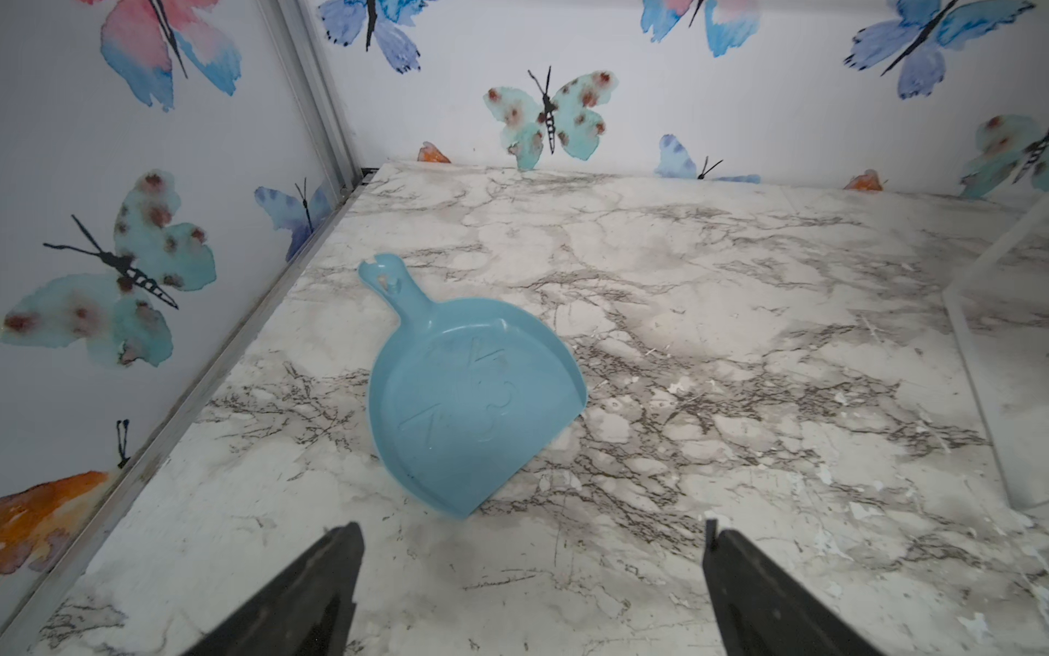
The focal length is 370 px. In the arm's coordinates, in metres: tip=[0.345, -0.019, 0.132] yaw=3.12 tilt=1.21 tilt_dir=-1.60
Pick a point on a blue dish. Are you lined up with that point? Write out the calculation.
Blue dish: pixel (471, 397)
Going straight down, the gripper lands at: (524, 617)
Gap right in the image ≈ -0.039 m
Gap up in the image ≈ 0.120 m
Image right, in the arm's axes = (cos(yaw), sin(yaw)) = (cos(3.12), sin(3.12)) = (-1.000, 0.022)
Image up, in the arm's axes = (-sin(yaw), cos(yaw)) = (-0.022, -1.000)
Move = gap right * image right + gap up * image up = -0.039 * (-1.000, 0.022) + 0.120 * (-0.022, -1.000) = (0.036, -0.121) m
Goal = tip + move = (0.345, -0.019) + (0.036, -0.121) = (0.381, -0.140) m
Length of the move = sqrt(0.036^2 + (-0.121)^2) = 0.126 m
Lined up (within 0.02 m)? 0.126 >= 0.02, so no
